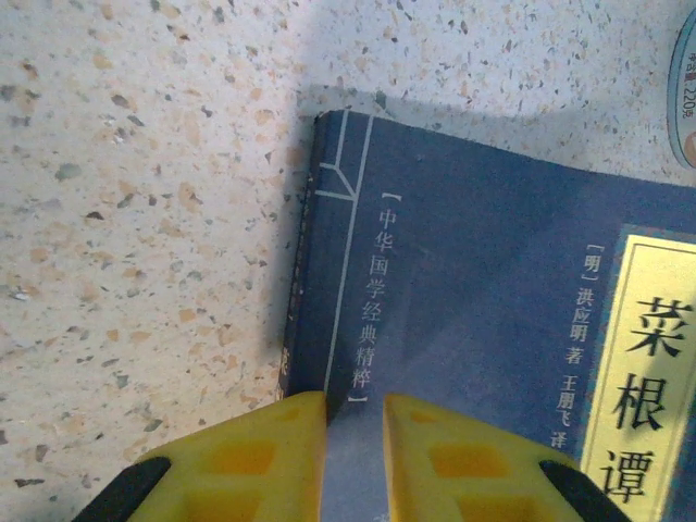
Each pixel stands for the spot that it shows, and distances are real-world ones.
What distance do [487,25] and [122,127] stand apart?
0.099 metres

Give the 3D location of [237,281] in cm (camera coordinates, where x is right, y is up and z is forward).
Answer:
(-2.3, -0.4, 8.9)

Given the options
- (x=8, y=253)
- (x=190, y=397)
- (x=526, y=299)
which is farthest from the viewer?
(x=526, y=299)

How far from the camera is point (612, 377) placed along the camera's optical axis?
116mm

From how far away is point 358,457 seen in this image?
0.320ft

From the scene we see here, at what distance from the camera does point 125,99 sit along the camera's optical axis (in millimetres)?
73

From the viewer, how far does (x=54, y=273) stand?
71 mm

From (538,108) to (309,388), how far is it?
4.40 inches

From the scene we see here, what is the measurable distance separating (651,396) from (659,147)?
0.401 ft

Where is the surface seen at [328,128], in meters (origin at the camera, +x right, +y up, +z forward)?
(-0.004, 0.027, 0.087)

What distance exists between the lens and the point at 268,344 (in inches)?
3.74

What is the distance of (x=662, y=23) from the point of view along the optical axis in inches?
6.66

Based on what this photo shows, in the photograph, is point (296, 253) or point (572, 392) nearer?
point (296, 253)

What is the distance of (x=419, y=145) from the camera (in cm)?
9.3

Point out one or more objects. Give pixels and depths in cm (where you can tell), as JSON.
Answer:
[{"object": "dark blue book", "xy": [479, 283], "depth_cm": 10.3}, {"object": "round label", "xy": [684, 98]}]

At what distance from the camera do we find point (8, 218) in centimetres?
6.7

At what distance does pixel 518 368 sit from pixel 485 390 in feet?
0.035

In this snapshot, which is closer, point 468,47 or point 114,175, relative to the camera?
point 114,175
